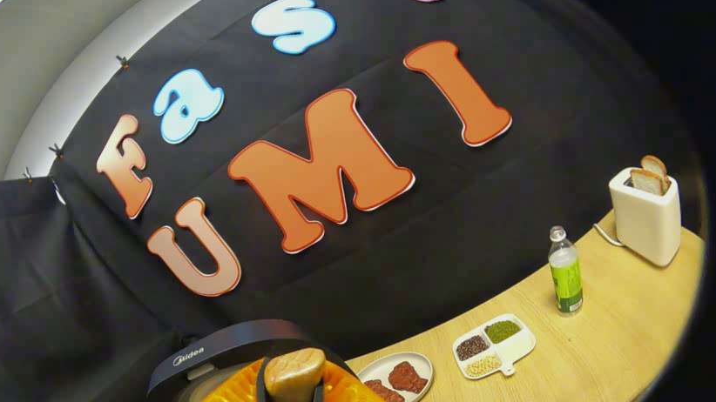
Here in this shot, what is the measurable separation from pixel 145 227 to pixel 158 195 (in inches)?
5.87

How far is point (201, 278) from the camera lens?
749 millimetres

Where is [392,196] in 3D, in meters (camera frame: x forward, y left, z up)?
(0.669, -0.083, 0.014)

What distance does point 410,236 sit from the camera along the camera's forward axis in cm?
68.2

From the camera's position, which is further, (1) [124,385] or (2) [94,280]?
(2) [94,280]

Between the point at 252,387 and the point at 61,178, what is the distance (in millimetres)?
1351

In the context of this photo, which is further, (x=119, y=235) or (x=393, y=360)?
(x=119, y=235)

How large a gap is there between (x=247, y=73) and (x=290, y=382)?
770 mm

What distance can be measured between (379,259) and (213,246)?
47.3 cm

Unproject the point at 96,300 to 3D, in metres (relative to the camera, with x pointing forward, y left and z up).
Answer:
(0.566, 0.862, -0.365)

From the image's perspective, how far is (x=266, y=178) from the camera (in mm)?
674

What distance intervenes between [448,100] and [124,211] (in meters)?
1.074

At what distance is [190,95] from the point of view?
25.60 inches

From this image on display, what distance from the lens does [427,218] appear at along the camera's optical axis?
0.674m

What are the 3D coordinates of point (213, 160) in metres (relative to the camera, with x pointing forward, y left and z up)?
(0.675, 0.380, 0.135)

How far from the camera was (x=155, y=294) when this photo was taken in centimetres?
76.1

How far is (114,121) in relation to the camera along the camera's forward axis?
0.662 m

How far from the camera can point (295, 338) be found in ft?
0.693

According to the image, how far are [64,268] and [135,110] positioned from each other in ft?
2.271

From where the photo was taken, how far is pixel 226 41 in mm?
622

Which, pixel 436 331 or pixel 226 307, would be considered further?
pixel 226 307
